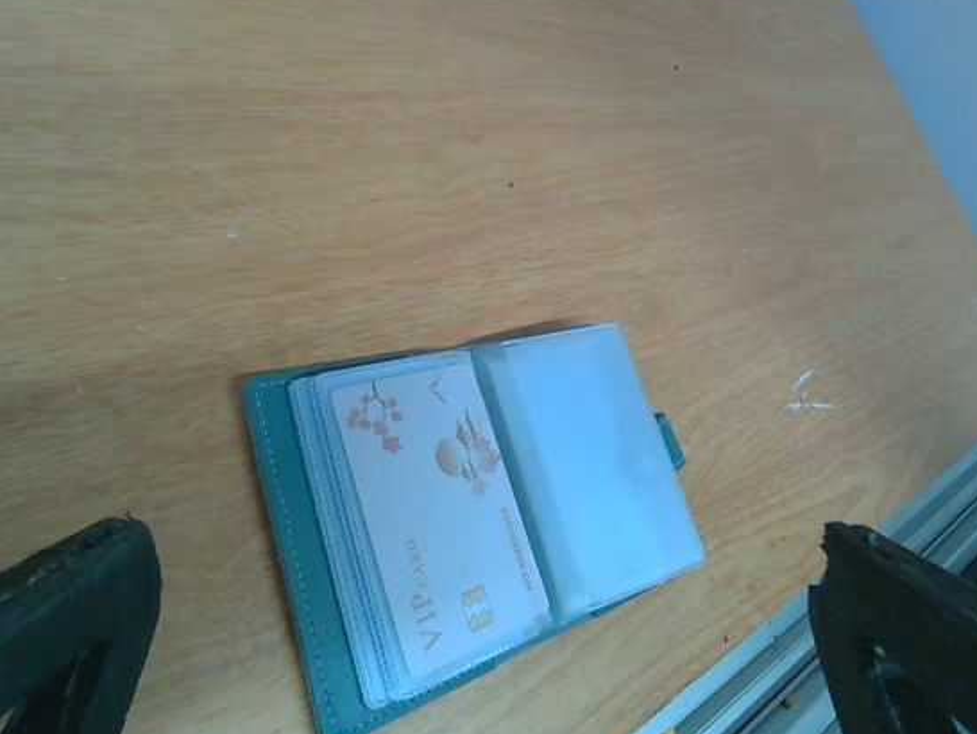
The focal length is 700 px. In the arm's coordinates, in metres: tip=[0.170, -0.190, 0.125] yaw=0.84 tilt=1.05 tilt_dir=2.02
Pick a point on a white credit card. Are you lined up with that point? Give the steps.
White credit card: pixel (435, 491)
Spot straight below the gripper: (233, 613)
Gap right in the picture ≈ 0.052 m
Gap up in the picture ≈ 0.038 m
Picture right, in the arm's axes = (cos(yaw), sin(yaw)) = (cos(0.84), sin(0.84)) = (0.667, 0.745)
Picture up, in the arm's axes = (-sin(yaw), cos(yaw)) = (-0.745, 0.667)
Move = gap right * picture right + gap up * picture up = 0.052 * (0.667, 0.745) + 0.038 * (-0.745, 0.667) = (0.006, 0.064) m
New position = tip + move = (0.170, -0.190) + (0.006, 0.064) = (0.176, -0.126) m
Length of the move = sqrt(0.006^2 + 0.064^2) = 0.064 m
Lined up (within 0.02 m)? 0.064 >= 0.02, so no
